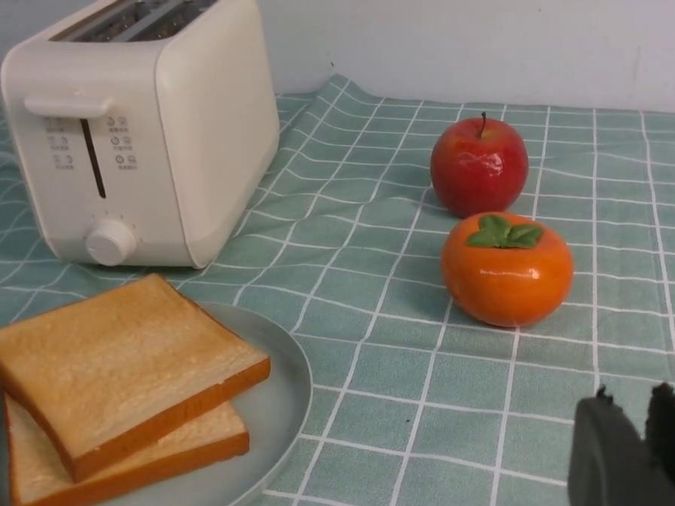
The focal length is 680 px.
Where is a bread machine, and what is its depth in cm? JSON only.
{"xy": [146, 128], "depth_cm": 44.1}
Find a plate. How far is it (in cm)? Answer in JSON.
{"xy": [275, 420], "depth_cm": 38.5}
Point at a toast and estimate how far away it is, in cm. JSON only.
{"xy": [120, 361], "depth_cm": 38.0}
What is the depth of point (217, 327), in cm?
41.2
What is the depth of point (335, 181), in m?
0.595
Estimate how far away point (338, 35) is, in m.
0.712
